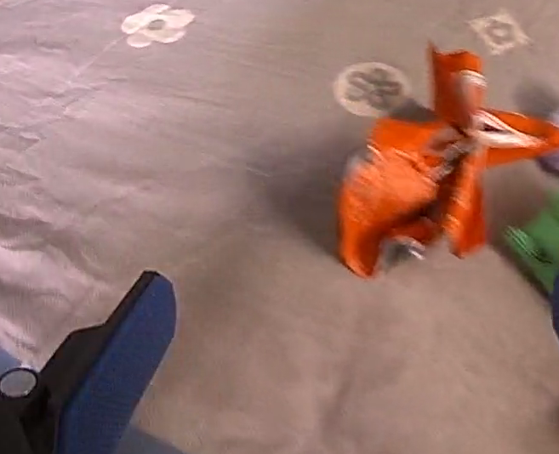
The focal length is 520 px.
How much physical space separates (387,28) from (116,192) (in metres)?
0.201

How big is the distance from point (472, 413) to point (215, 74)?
0.744 ft

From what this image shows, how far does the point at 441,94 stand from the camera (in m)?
0.244

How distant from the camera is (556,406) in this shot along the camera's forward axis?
0.195 m

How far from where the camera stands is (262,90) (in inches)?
11.47

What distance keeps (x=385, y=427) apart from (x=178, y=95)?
0.672 feet

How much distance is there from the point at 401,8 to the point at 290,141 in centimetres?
13.9

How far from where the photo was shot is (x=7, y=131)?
27.0 centimetres

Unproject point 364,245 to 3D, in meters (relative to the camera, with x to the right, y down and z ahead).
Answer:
(0.036, 0.008, 0.220)

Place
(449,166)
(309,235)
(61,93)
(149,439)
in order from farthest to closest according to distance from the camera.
(61,93) → (309,235) → (449,166) → (149,439)

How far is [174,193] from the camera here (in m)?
0.256

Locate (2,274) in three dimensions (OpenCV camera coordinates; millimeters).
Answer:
(-133, 27, 226)

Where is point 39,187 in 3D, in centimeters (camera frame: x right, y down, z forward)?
(-12.6, -1.6, 25.3)

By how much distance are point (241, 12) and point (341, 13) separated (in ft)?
0.222

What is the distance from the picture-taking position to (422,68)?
0.301 m

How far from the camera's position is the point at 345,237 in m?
0.213

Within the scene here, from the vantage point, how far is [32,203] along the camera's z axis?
0.813ft

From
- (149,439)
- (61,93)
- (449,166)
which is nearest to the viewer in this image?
(149,439)

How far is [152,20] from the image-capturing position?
1.051 ft

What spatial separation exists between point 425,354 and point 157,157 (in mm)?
162

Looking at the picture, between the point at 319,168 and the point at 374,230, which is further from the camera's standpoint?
the point at 319,168

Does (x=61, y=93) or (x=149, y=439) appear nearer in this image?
(x=149, y=439)
